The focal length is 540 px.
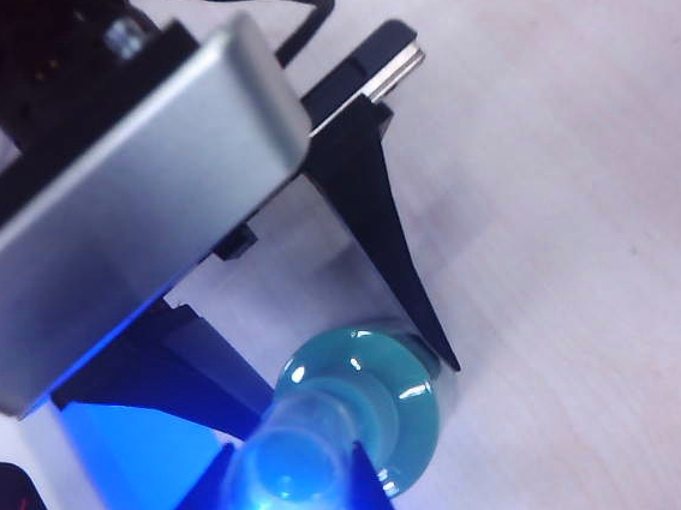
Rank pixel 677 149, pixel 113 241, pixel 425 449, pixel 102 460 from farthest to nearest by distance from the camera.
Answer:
pixel 102 460 → pixel 677 149 → pixel 425 449 → pixel 113 241

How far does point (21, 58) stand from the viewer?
14.3 cm

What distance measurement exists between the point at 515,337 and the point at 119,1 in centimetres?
17.3

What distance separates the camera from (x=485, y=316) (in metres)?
0.211

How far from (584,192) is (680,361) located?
0.068m

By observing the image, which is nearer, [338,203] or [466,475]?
[338,203]

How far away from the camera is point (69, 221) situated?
0.070m

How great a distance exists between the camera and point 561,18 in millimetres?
213

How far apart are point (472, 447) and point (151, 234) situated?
0.172 metres

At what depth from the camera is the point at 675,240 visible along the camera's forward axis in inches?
7.71

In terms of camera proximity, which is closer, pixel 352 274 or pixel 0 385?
pixel 0 385

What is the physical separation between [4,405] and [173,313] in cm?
10.1

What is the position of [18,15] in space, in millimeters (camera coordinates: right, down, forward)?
(-83, -62, 141)

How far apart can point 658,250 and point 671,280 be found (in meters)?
0.012

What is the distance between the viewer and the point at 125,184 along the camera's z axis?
0.230 feet

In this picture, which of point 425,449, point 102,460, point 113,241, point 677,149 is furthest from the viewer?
point 102,460

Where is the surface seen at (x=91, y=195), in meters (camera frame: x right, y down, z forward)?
(-0.031, -0.008, 0.070)

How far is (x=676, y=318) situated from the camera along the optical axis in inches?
7.64

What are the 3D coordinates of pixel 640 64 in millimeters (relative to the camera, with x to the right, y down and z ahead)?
(113, -72, 204)

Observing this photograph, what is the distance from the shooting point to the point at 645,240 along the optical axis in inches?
7.82

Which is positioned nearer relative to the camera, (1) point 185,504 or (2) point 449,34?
(1) point 185,504

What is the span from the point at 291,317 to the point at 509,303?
0.292 feet

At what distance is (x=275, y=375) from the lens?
0.760 ft
